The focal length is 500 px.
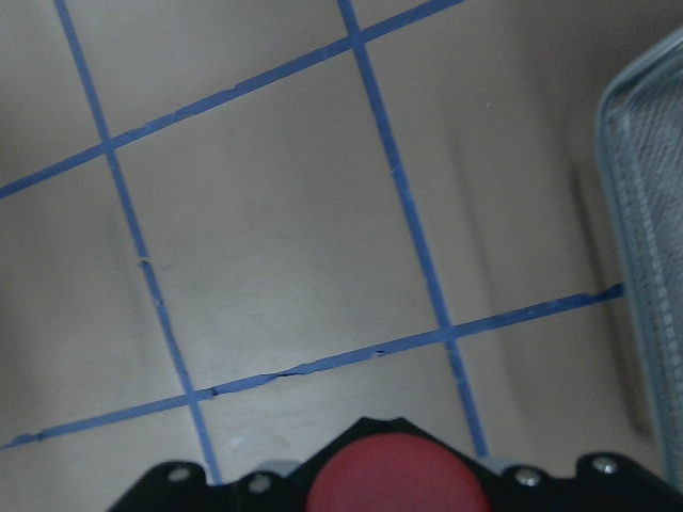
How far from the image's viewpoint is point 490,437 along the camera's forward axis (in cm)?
39.3

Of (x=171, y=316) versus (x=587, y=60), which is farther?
(x=171, y=316)

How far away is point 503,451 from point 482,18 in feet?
1.081

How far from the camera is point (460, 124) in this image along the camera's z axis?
370mm

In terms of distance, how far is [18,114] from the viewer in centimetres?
45.8

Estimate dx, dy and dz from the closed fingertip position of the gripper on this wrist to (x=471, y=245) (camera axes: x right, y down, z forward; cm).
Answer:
(8.5, -6.5, 21.9)

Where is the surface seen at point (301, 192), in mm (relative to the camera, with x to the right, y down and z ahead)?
(-34, -52, 405)

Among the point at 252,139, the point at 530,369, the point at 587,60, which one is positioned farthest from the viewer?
the point at 252,139

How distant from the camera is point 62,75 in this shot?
442 millimetres

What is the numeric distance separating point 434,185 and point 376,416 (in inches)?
7.70

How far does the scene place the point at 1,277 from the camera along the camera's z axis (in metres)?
0.485

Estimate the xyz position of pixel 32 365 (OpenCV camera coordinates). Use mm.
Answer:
(-307, 108, 488)

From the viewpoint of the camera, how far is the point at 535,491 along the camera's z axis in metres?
0.103

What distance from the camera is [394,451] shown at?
11.5 centimetres

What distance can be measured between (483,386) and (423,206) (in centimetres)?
14.9

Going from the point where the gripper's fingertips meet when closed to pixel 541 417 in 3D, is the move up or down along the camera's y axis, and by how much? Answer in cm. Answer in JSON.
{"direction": "down", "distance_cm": 6.7}

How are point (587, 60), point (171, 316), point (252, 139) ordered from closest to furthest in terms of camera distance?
point (587, 60) < point (252, 139) < point (171, 316)

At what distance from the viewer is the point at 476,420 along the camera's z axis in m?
0.394

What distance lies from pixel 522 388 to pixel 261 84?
31.6 centimetres

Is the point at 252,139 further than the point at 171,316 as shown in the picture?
No

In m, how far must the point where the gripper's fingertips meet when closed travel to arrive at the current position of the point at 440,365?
0.246

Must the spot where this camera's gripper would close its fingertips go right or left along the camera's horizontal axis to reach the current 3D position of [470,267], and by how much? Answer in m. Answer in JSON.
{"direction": "right", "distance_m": 0.085}

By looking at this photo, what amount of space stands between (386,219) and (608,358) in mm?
195

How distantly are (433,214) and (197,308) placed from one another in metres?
0.221

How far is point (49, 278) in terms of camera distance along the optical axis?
0.472 metres

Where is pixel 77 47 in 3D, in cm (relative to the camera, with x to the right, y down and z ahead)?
(-23.5, -18.4, 43.6)

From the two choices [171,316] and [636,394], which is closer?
[636,394]
